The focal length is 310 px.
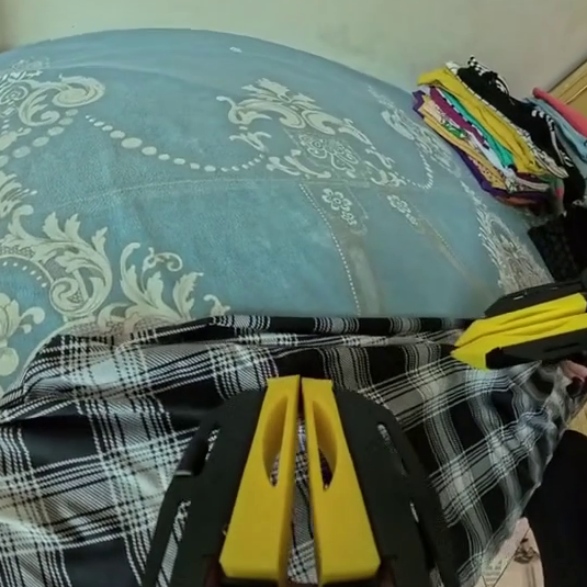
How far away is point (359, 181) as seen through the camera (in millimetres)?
482

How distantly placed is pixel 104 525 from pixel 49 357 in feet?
0.372

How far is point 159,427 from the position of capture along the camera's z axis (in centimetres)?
17.7

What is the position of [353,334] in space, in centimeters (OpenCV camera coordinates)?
(5.7, 3.7, 29.0)

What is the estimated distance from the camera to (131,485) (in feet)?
0.495

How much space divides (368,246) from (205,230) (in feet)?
0.655

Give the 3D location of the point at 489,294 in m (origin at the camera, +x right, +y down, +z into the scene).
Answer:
(0.343, -0.018, 0.493)

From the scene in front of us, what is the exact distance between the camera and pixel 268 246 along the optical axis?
1.064 feet

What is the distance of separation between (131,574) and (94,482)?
2.43 inches

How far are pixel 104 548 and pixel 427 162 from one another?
854 mm

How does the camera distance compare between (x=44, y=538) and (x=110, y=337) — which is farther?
(x=110, y=337)

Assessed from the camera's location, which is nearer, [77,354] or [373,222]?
[77,354]

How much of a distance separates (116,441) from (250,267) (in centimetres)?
19.3

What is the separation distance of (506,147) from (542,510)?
2.955 ft

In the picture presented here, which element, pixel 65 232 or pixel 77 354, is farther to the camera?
pixel 65 232

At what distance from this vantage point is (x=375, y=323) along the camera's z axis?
30.8 cm

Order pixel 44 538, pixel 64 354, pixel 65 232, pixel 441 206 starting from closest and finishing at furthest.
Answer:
pixel 44 538
pixel 64 354
pixel 65 232
pixel 441 206

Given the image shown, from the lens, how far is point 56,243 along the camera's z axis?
9.41 inches

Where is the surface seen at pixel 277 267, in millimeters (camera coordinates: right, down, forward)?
(-16, -26, 313)

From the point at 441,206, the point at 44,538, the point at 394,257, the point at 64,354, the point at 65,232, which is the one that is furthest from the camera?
the point at 441,206

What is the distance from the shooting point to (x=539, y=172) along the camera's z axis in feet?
2.435

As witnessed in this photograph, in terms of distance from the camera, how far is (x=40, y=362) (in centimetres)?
16.2

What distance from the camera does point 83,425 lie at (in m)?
0.157
